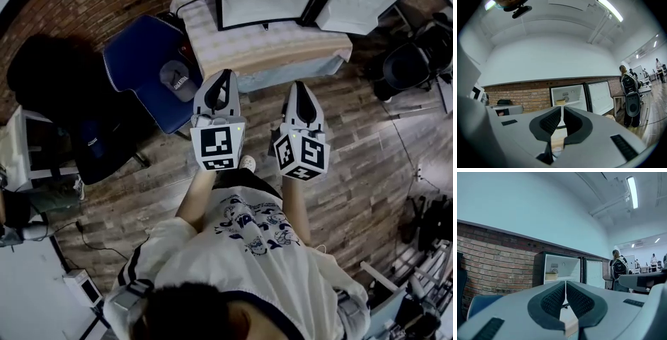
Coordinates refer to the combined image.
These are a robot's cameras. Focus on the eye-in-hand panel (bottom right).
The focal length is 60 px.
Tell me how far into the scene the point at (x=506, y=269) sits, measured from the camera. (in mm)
The estimated depth of the point at (x=506, y=269) from the camera is 619mm.
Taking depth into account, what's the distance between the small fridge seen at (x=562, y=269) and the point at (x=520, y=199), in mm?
Taking depth into account, the small fridge seen at (x=562, y=269) and the point at (x=520, y=199) are 1108mm apart.
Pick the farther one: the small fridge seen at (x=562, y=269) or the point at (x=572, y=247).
Of the small fridge seen at (x=562, y=269) and the point at (x=572, y=247), the one farther from the camera is the point at (x=572, y=247).
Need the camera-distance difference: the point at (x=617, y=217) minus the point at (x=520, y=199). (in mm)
The distance from the camera to the point at (x=617, y=217) exceeds that to the point at (x=520, y=199) by 1466mm.
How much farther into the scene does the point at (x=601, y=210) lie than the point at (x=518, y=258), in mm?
From the camera, the point at (x=601, y=210) is more distant than the point at (x=518, y=258) by 835mm.
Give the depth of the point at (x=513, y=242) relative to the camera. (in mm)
The point at (x=513, y=242) has a depth from the camera of 690mm.
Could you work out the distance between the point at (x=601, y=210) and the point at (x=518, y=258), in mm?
Straight-line distance, the point at (x=601, y=210) to the point at (x=518, y=258): 2472mm.
